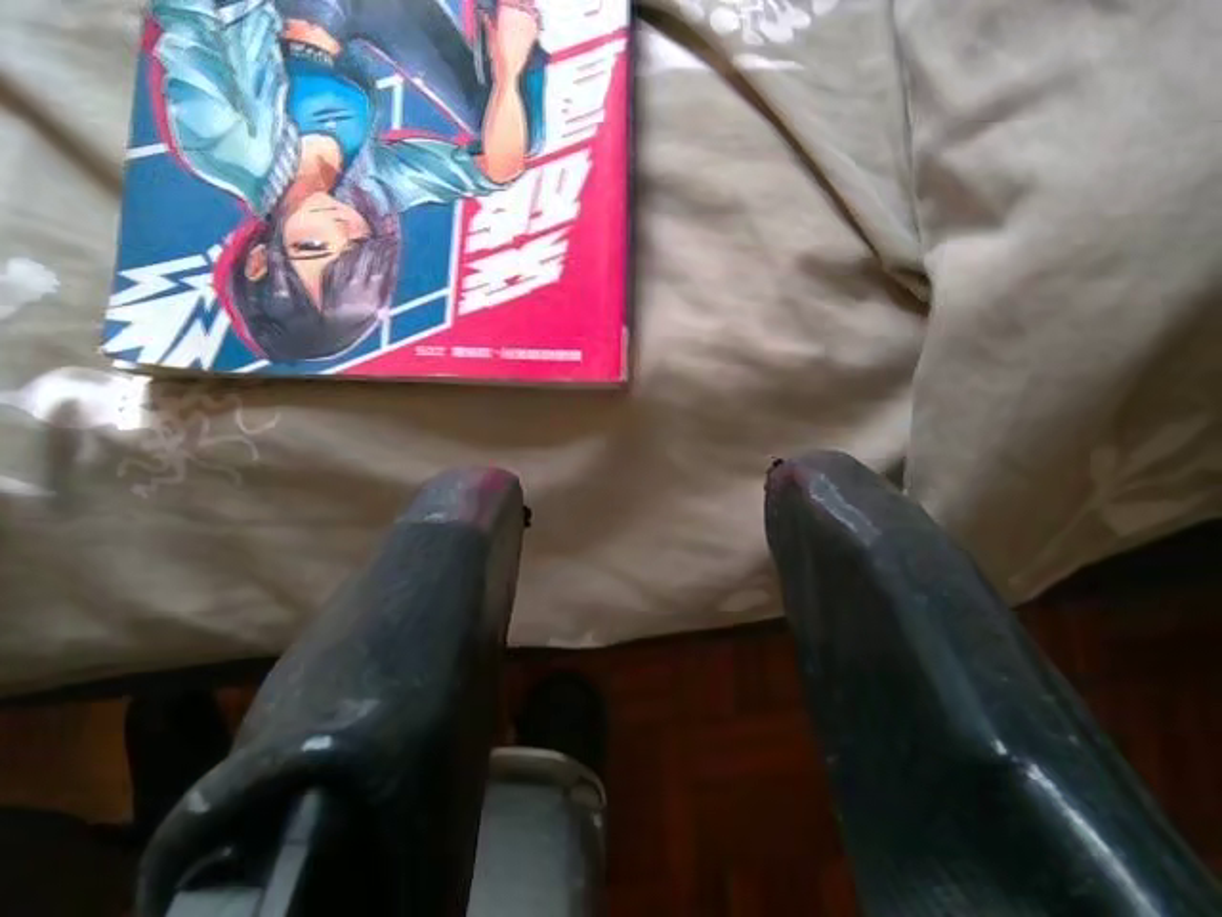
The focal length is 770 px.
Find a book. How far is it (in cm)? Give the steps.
Position in the image: (375, 190)
Endpoints: (124, 188), (626, 193)
Apparent span = √((626 − 124)² + (193 − 188)²) = 502 px
Actual span ≈ 14.9 cm
Depth = focal length × actual span / apparent span = 770 × 14.9 / 502 = 22.9 cm
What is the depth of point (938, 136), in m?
0.201
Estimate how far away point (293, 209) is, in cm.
23.3
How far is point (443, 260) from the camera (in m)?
0.231
